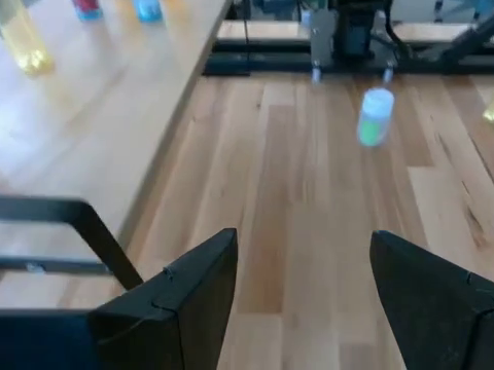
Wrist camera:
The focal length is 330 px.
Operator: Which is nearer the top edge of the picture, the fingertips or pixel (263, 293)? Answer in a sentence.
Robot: The fingertips are closer to the top edge than pixel (263, 293).
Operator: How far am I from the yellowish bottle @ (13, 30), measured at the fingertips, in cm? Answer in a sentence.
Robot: The yellowish bottle @ (13, 30) lies roughly 25.9 cm from the fingertips.
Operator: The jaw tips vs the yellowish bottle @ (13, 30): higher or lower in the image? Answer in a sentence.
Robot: The jaw tips are lower in the image.
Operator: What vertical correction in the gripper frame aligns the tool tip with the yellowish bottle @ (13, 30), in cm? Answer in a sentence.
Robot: In the gripper's frame, the vertical correction needed to align with the yellowish bottle @ (13, 30) is 8.0 cm up.
